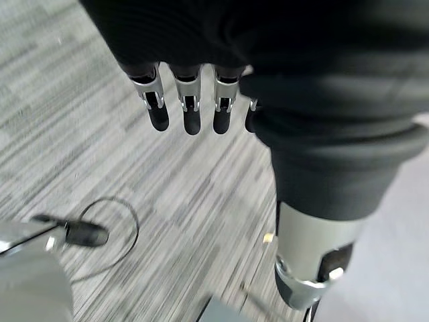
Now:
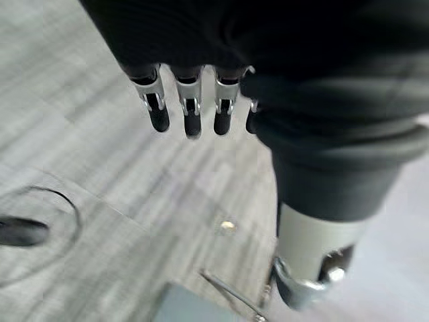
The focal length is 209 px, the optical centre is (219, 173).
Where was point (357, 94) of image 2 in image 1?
on the gripper
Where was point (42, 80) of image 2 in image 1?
[107, 96]
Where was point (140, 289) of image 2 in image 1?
[183, 296]
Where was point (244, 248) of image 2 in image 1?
hidden
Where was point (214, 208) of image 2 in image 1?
[255, 219]
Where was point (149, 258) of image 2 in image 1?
[192, 266]
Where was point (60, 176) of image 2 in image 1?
[119, 183]
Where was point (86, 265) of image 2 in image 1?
[136, 269]
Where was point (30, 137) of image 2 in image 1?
[96, 148]
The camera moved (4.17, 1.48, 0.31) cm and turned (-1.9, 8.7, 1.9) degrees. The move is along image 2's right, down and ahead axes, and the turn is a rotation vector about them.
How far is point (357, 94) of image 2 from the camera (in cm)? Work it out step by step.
Match in image 1: it moves with the camera, so can't triangulate
Estimated depth: about 4.4 cm
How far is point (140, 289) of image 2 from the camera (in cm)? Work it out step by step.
Match in image 1: (183, 296)
Lens distortion: small
With the camera's turn undone = (183, 296) rotated by (1.9, -8.7, -1.9) degrees = (154, 293)
Shift in x = 154 - 140 = 14 px
Pixels from centre = 154 - 219 = -65 px
Depth = (focal length * move right - pixels from centre * move ahead) / shift = (209 * 4.17 - (-65) * 0.31) / 14 = (871.53 - (-20.15)) / 14 = 891.68 / 14 = 63.7 cm
